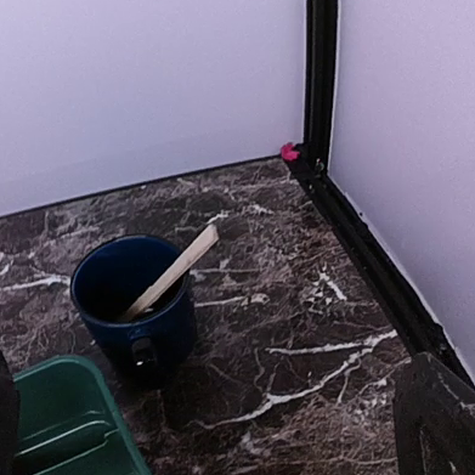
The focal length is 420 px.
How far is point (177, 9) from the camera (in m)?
0.427
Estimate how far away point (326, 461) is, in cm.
26.2
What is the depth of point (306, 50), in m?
0.492
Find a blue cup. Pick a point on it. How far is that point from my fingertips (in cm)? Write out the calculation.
Where the fingertips would meet: pixel (204, 383), depth ~ 8.1 cm
Blue cup: pixel (147, 346), depth ~ 26.5 cm
Ahead = object depth - fingertip depth = 26.5 - 8.1 = 18.4 cm
Right of the fingertips ~ -3.5 cm
Down from the fingertips ~ 4.3 cm
Distance = sqrt(ahead**2 + right**2 + down**2) = sqrt(18.4**2 + (-3.5)**2 + 4.3**2) = 19.2 cm
